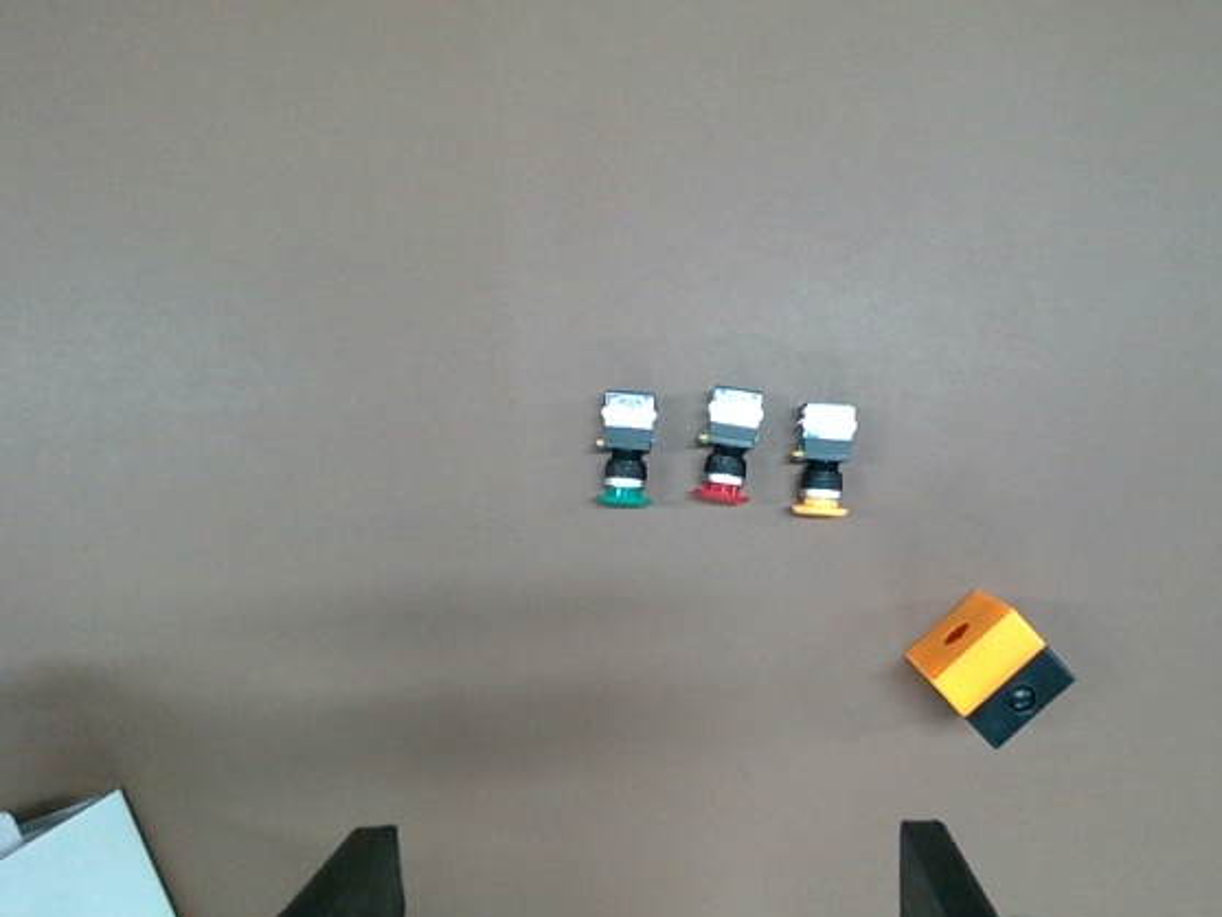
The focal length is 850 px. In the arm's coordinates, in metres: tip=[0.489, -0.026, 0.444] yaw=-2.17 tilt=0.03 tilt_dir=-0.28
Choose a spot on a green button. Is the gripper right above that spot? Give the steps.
Green button: at (621, 450)
Where the gripper would land: (691, 556)
Offset right in the image ≈ -0.046 m
Offset up in the image ≈ 0.076 m
Image right, in the arm's axes = (cos(yaw), sin(yaw)) = (cos(-2.17), sin(-2.17)) = (-0.564, -0.826)
Image up, in the arm's axes = (-sin(yaw), cos(yaw)) = (0.826, -0.564)
Move = offset right × image right + offset up × image up = -0.046 × (-0.564, -0.826) + 0.076 × (0.826, -0.564) = (0.089, -0.005) m
Goal = tip + move = (0.489, -0.026) + (0.089, -0.005) = (0.578, -0.031) m
Length of the move = √(0.089² + (-0.005)²) = 0.089 m
Lined up (within 0.02 m)? 0.089 ≥ 0.02, so no
